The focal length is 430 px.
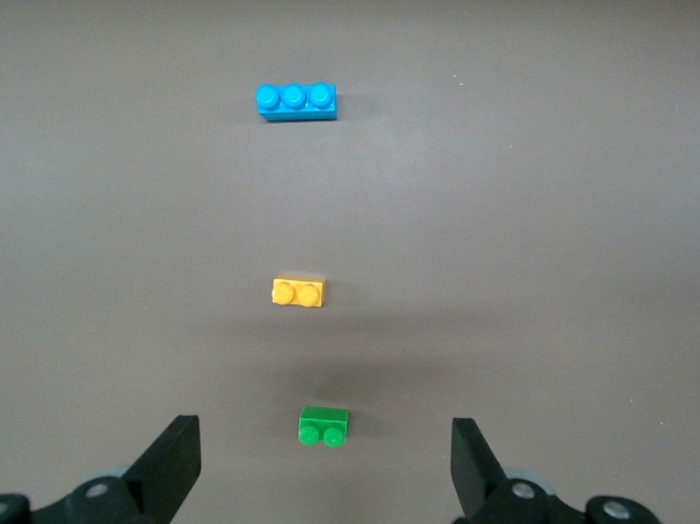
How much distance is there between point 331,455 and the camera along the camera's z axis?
60.0cm

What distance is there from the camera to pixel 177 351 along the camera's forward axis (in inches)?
23.41

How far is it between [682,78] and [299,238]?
523 mm

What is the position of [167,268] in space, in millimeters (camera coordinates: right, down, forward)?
(-249, 9, 583)

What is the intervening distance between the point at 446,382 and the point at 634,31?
0.505 meters

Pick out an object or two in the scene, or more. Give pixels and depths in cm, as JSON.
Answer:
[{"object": "bricks", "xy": [324, 439], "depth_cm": 54.8}]

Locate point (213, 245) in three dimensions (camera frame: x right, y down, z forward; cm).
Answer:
(-18.3, -2.2, 57.7)

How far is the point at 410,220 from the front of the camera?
563mm

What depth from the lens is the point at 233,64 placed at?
552mm

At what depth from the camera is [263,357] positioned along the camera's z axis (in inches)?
23.24

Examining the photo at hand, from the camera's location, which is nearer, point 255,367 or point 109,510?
point 109,510

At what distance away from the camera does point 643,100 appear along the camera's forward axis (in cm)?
53.3

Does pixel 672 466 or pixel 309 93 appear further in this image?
pixel 672 466

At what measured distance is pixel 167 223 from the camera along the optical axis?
1.894 feet

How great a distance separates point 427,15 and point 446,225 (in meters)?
0.264

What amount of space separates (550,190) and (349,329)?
0.321 meters

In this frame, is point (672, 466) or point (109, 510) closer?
point (109, 510)

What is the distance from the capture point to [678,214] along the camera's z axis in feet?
1.788
